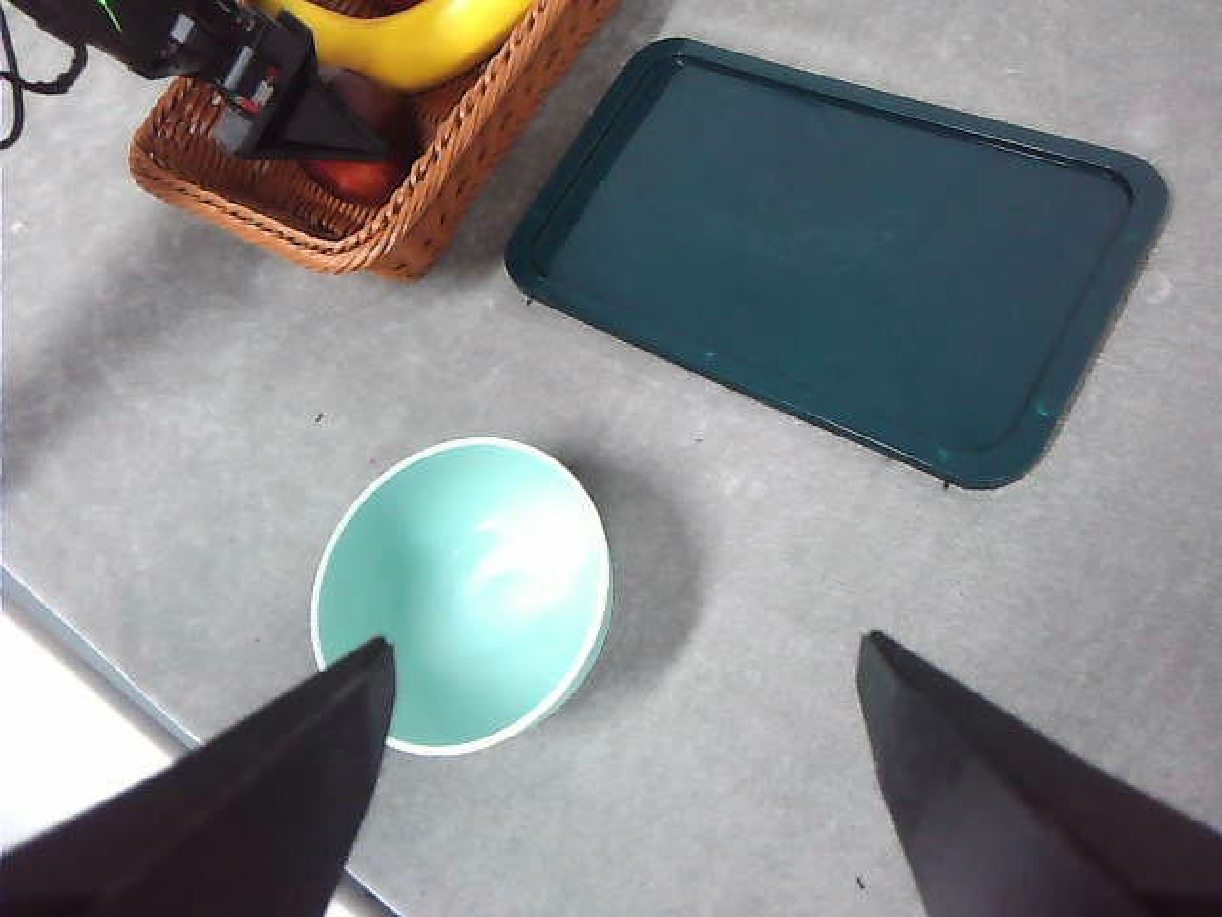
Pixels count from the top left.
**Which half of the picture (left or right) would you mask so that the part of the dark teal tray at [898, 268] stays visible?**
Left

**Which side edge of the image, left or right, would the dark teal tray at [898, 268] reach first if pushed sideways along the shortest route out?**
Right

